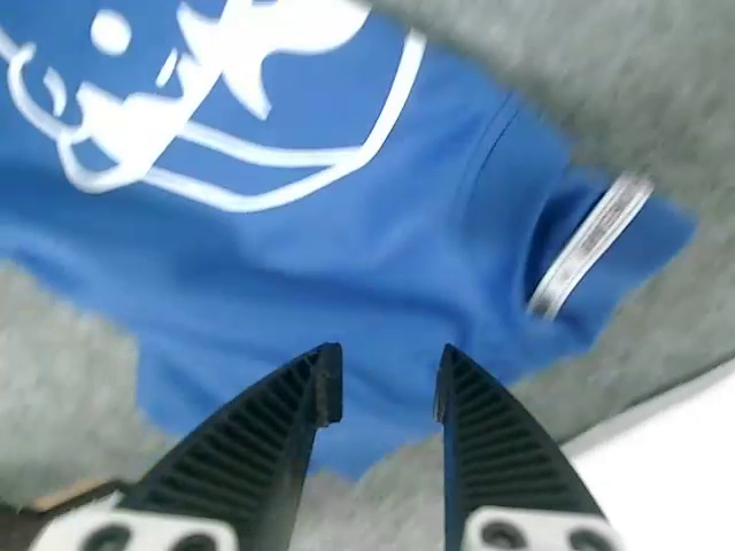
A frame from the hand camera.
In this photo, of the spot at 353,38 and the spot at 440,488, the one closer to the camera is the spot at 353,38.
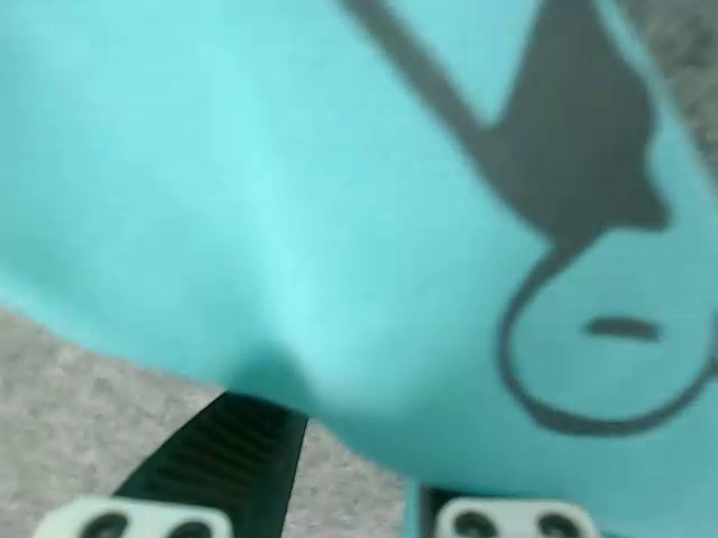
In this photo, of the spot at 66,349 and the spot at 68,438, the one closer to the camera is the spot at 66,349.
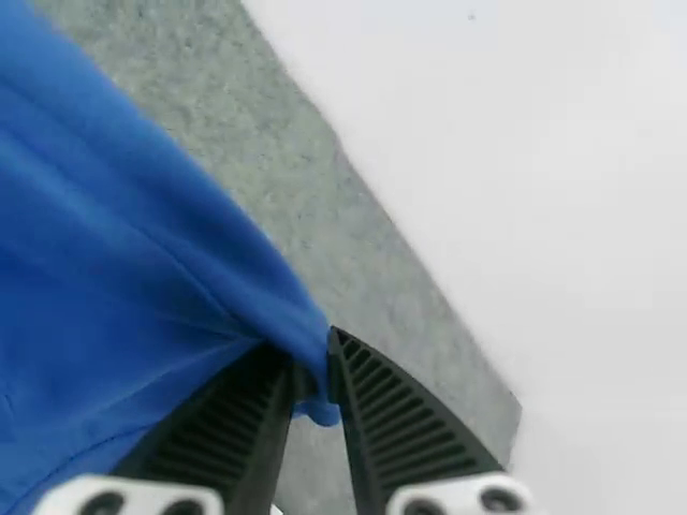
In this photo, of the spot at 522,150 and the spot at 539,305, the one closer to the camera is the spot at 522,150.
